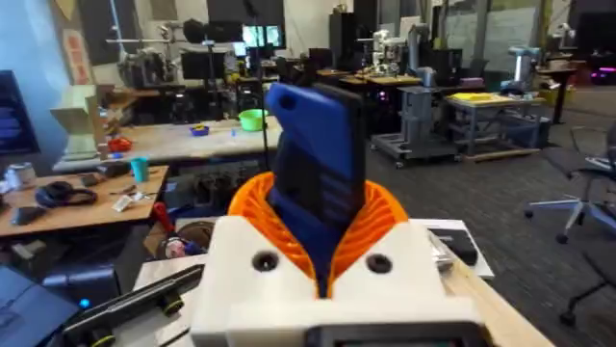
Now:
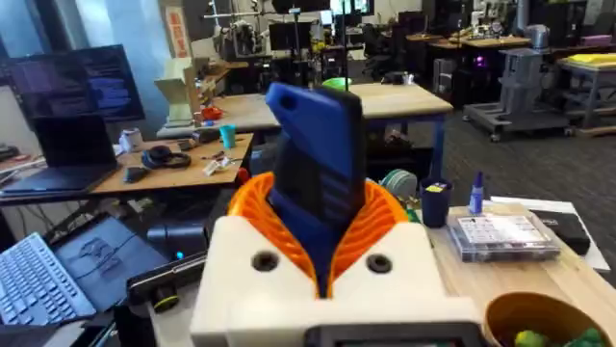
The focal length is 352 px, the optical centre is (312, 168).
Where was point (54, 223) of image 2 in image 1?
out of view
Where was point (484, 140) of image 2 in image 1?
[390, 167]
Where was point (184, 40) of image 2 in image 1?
[84, 65]
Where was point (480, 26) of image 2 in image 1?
[381, 65]
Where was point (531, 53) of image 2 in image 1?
[423, 91]
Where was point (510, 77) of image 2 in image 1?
[408, 111]
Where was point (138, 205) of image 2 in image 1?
[26, 251]
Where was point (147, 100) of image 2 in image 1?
[42, 131]
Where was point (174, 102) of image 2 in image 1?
[75, 133]
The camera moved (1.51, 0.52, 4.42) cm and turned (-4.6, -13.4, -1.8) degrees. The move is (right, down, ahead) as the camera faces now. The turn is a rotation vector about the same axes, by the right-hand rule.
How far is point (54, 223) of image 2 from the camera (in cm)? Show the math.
Match in image 1: out of view, so can't triangulate
Depth ~ 244.2 cm
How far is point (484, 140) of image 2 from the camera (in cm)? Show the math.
Match in image 1: (390, 167)
Lens distortion: small
With the camera's turn undone = (390, 167) rotated by (4.6, 13.4, 1.8) degrees = (484, 141)
Disparity in y = 141 - 140 = 1 px, too small to triangulate
Depth ~ 375.8 cm
